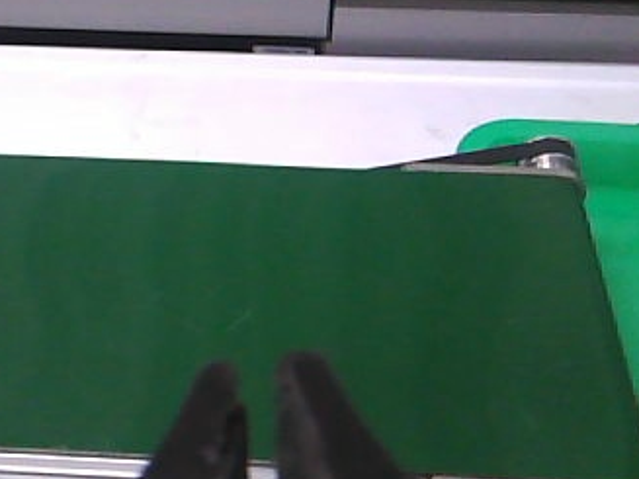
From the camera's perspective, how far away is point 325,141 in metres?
0.541

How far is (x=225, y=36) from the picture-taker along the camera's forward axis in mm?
598

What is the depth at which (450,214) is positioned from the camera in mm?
409

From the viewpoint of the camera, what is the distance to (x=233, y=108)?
1.837 ft

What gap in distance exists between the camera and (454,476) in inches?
12.87

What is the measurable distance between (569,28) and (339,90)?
0.147 m

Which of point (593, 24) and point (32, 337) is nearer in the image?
point (32, 337)

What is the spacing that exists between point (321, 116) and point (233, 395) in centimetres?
46.1

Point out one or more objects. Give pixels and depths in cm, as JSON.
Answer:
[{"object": "green belt", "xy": [124, 290], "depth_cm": 37.7}]

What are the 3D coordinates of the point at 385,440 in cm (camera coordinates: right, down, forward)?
(2.2, 6.8, 33.5)

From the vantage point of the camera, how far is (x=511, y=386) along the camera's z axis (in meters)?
0.352

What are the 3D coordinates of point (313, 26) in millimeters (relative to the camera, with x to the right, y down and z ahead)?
(-4, -133, 591)

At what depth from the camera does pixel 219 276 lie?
0.383 m

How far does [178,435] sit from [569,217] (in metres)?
0.337

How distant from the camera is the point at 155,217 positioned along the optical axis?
1.327ft

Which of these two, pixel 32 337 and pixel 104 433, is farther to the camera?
pixel 32 337

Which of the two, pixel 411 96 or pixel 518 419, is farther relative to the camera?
pixel 411 96
